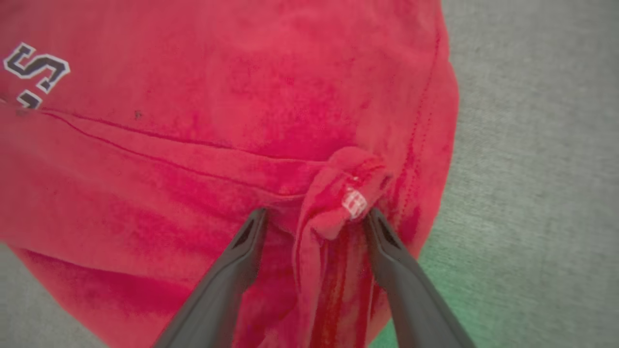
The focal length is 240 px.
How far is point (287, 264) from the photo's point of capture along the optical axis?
0.100 metres

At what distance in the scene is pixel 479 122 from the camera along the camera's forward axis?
0.110m

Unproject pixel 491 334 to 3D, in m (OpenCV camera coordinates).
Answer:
(0.071, 0.063, 0.091)

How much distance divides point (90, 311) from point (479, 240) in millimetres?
179

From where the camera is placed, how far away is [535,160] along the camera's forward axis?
0.103m

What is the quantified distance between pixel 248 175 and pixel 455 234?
3.59 inches

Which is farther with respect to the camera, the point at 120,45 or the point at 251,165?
the point at 120,45

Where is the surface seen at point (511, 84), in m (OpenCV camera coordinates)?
(0.097, -0.043, 0.113)

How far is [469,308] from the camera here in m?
0.094

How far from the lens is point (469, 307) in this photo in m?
0.094

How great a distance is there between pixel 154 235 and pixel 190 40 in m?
0.106

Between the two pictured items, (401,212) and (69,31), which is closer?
(401,212)

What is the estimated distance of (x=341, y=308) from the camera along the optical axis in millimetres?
95

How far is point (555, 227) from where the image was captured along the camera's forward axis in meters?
0.096

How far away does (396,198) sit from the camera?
0.325 ft

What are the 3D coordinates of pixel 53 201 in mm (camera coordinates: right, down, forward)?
(-139, 15, 124)

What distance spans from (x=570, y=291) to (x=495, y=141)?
2.63 inches

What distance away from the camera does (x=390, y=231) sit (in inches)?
3.42

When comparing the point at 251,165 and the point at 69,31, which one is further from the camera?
the point at 69,31

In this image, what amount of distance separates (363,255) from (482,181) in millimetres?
61

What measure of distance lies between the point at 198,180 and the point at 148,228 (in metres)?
0.034
